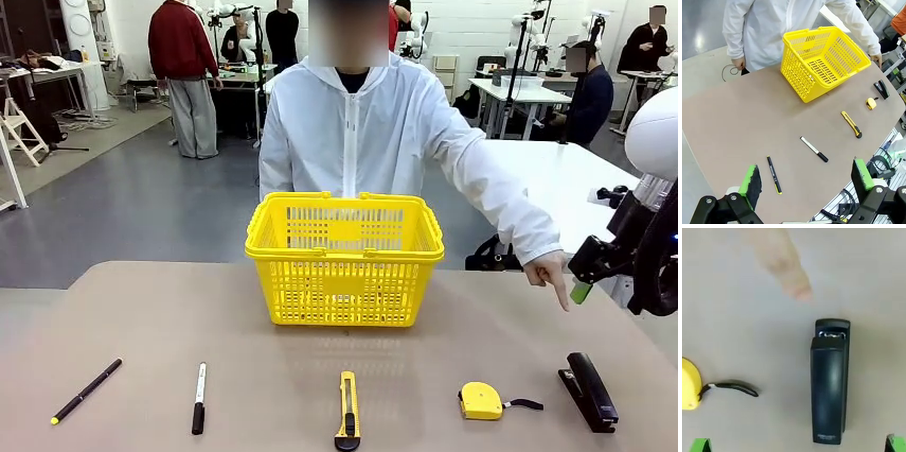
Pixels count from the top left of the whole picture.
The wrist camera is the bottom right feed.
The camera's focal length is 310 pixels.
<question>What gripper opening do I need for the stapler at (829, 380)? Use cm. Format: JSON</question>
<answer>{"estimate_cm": 3.0}</answer>
